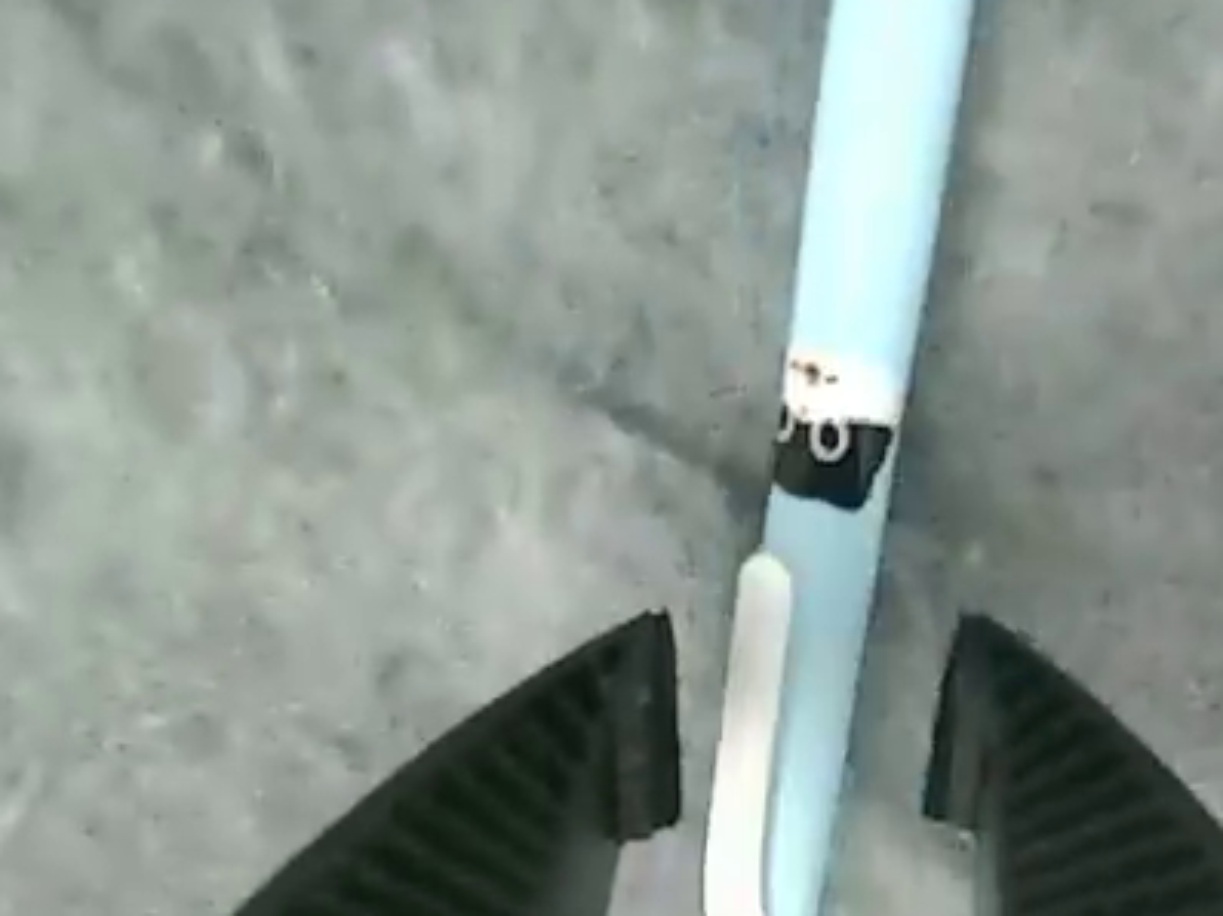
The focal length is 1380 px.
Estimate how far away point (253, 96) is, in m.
0.116
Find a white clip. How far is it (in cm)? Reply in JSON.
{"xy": [757, 769], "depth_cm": 13.1}
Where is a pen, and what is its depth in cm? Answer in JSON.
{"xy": [877, 170], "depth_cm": 11.1}
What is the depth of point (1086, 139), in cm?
11.8
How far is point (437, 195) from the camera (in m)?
0.119
